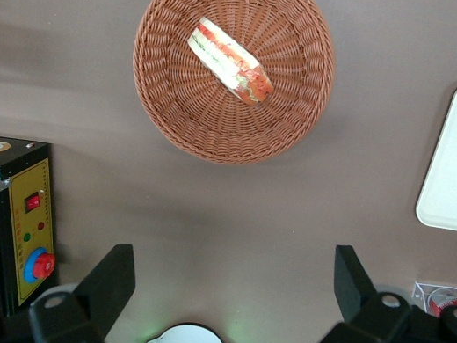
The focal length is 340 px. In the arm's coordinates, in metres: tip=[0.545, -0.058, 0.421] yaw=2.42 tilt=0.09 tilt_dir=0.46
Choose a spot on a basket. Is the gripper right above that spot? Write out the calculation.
Basket: at (257, 4)
Going straight down, the gripper lands at: (262, 110)
Offset right in the image ≈ -0.005 m
Offset up in the image ≈ 0.162 m
Image right, in the arm's axes = (cos(yaw), sin(yaw)) = (cos(2.42), sin(2.42)) = (-0.751, 0.661)
Image up, in the arm's axes = (-sin(yaw), cos(yaw)) = (-0.661, -0.751)
Move = offset right × image right + offset up × image up = -0.005 × (-0.751, 0.661) + 0.162 × (-0.661, -0.751) = (-0.103, -0.125) m
Target = tip + move = (0.545, -0.058) + (-0.103, -0.125) = (0.442, -0.183) m
Distance to move = √((-0.103)² + (-0.125)²) = 0.162 m
Lined up (within 0.02 m)? 0.162 ≥ 0.02, so no
